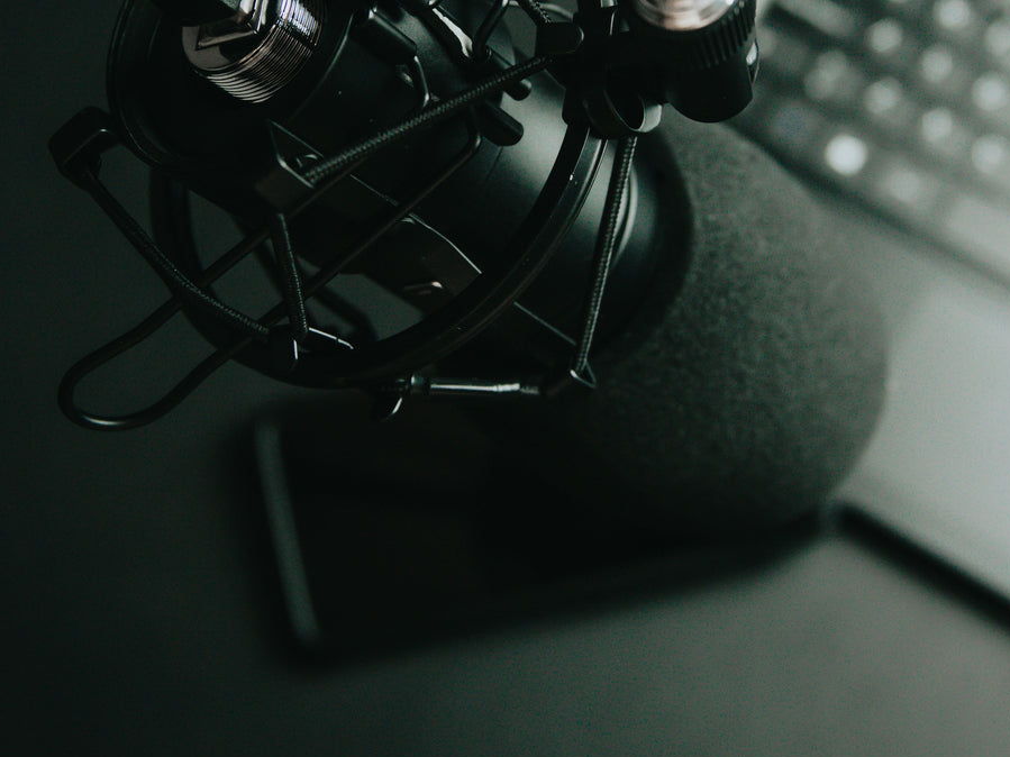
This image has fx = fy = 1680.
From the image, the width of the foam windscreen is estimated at 62 millimeters.
